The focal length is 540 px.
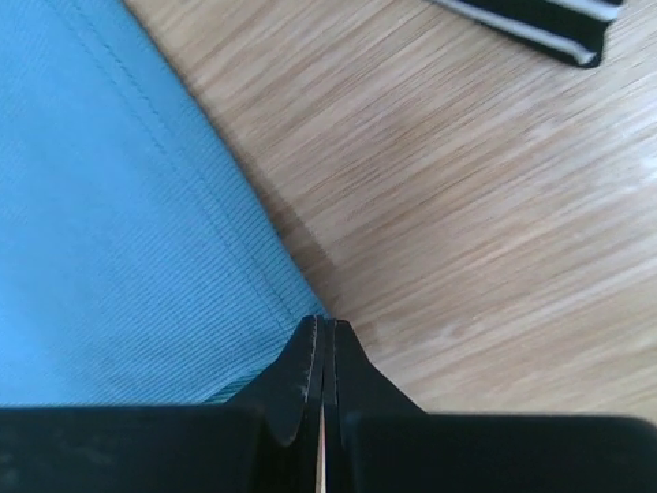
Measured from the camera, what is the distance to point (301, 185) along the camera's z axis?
5.87 inches

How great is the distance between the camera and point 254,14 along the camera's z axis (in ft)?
0.455

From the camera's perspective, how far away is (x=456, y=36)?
0.420 ft

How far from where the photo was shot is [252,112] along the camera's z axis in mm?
147

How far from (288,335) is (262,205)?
0.129 ft

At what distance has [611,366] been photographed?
14.2 centimetres

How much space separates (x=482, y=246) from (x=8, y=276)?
0.160 meters

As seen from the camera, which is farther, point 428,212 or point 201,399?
point 201,399

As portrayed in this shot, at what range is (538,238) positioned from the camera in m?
0.137

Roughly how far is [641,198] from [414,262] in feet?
0.189

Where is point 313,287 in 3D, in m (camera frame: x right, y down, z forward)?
(-0.004, 0.012, 0.158)

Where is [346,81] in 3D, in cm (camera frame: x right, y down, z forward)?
(0.5, -4.2, 13.8)

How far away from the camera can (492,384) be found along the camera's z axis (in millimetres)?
152

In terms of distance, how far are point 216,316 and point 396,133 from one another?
0.079 m

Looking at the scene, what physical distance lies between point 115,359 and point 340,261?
9.1cm

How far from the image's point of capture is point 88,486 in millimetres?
31

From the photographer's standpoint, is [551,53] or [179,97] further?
[179,97]

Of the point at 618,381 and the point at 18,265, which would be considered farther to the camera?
the point at 18,265

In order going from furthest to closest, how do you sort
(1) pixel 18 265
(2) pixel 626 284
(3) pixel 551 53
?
1. (1) pixel 18 265
2. (2) pixel 626 284
3. (3) pixel 551 53

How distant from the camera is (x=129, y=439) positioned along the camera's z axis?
33 millimetres

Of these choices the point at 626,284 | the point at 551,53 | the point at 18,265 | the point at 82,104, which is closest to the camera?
the point at 551,53

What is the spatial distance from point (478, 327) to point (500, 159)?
0.047 meters

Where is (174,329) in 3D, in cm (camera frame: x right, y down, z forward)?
(-5.0, 2.7, 17.4)
